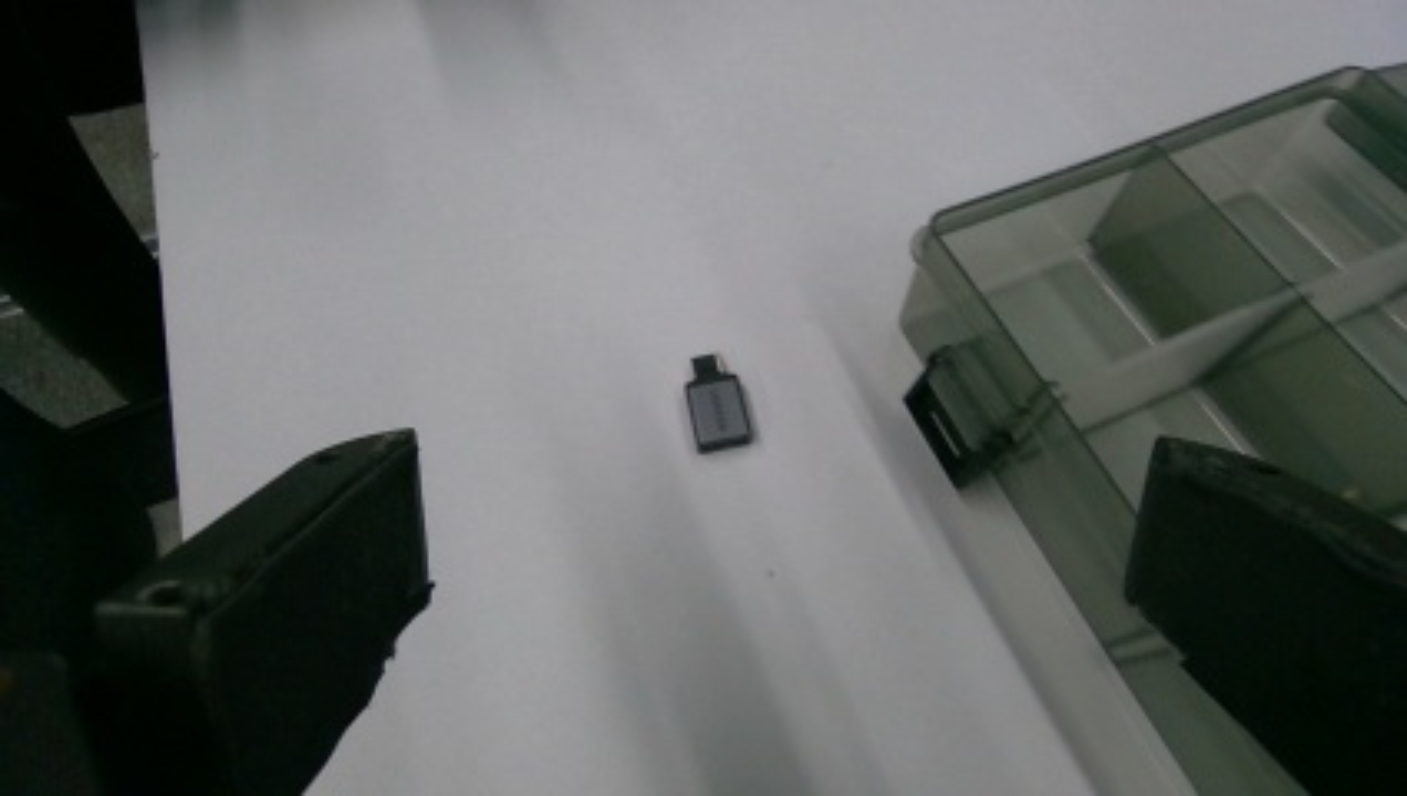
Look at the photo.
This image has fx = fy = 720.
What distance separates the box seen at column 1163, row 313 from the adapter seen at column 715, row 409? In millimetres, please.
Around 122 mm.

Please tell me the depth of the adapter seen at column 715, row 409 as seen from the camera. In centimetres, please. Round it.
Around 18 cm.

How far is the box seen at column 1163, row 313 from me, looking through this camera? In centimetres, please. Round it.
Around 19 cm.

